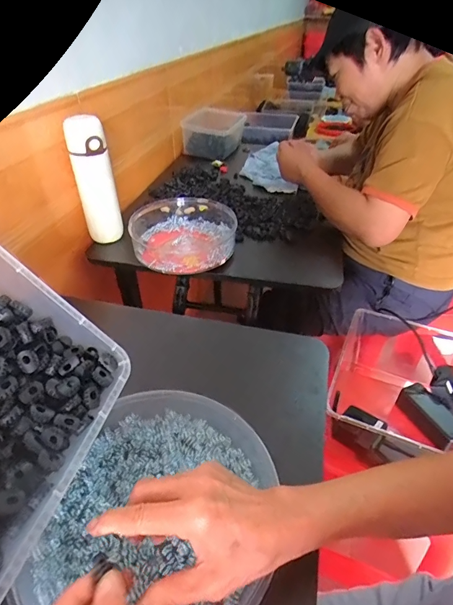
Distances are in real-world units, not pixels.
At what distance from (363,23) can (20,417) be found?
826 millimetres

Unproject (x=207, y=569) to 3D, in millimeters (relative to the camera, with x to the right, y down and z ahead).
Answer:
(-13, 179, 250)

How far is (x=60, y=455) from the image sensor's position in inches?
12.74

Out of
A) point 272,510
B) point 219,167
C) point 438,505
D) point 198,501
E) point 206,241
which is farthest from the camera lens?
point 219,167

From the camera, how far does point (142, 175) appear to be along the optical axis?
118.4 centimetres

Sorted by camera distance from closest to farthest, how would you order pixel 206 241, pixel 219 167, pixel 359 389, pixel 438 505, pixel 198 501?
pixel 198 501 < pixel 438 505 < pixel 206 241 < pixel 359 389 < pixel 219 167

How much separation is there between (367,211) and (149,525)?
26.36 inches

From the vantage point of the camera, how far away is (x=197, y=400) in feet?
1.40

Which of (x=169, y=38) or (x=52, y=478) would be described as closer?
(x=52, y=478)

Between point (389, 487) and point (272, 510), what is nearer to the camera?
point (272, 510)

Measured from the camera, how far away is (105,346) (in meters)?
0.40

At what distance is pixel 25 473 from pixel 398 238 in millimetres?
844

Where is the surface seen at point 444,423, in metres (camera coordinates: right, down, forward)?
(0.425, 0.235, 0.730)

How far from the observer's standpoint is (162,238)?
0.78 metres

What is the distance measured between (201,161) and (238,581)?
104.6 centimetres

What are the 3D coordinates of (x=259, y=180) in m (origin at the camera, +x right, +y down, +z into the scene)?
(0.090, -0.328, 1.011)

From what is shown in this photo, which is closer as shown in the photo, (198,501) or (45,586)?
(198,501)

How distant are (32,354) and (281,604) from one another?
1.020ft

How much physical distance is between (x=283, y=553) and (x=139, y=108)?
115.6 centimetres

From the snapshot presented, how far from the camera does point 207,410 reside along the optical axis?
1.386ft

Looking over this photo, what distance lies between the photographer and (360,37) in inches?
28.07

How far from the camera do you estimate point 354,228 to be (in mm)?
794

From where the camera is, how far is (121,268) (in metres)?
0.74
